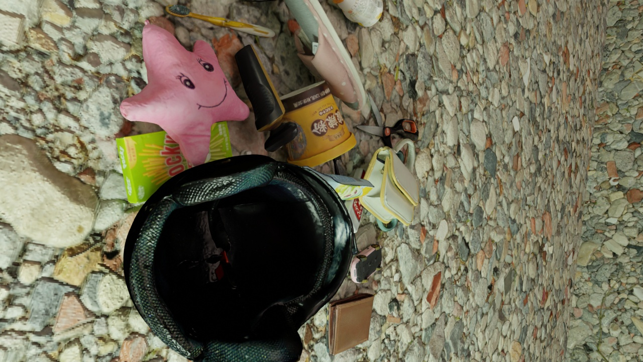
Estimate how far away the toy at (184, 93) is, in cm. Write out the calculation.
Opposite edges: (142, 37), (249, 116)
Physical size parallel to the image plane ~ 16.8 cm
Apparent size = sqrt((249 - 142)**2 + (116 - 37)**2) = 133 px
Focal length ~ 460 px
Depth = focal length * physical size / apparent size = 460 * 16.8 / 133 = 58.1 cm
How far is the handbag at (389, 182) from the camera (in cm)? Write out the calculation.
Opposite edges: (406, 139), (406, 225)
Physical size parallel to the image plane ~ 17.3 cm
Apparent size = 225 - 139 = 86 px
Depth = focal length * physical size / apparent size = 460 * 17.3 / 86 = 92.5 cm
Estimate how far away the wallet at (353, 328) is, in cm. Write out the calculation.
Opposite edges: (373, 295), (330, 354)
Physical size parallel to the image plane ~ 14.5 cm
Apparent size = sqrt((373 - 330)**2 + (354 - 295)**2) = 73 px
Depth = focal length * physical size / apparent size = 460 * 14.5 / 73 = 91.4 cm
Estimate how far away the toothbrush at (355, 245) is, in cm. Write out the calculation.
Opposite edges: (334, 158), (355, 254)
Physical size parallel to the image plane ~ 18.8 cm
Apparent size = sqrt((355 - 334)**2 + (254 - 158)**2) = 98 px
Depth = focal length * physical size / apparent size = 460 * 18.8 / 98 = 88.2 cm
